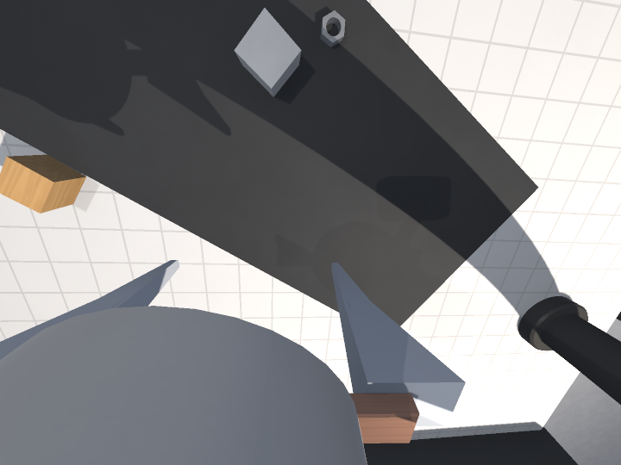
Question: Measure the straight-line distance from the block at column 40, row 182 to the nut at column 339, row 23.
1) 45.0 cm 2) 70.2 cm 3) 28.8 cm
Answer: 3

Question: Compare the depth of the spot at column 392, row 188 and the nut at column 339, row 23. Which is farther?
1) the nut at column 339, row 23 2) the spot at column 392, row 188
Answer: 2

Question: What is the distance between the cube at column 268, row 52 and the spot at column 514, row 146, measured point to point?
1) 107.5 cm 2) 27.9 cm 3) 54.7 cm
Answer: 2

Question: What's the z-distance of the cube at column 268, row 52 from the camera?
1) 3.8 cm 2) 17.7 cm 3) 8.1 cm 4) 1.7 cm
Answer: 2

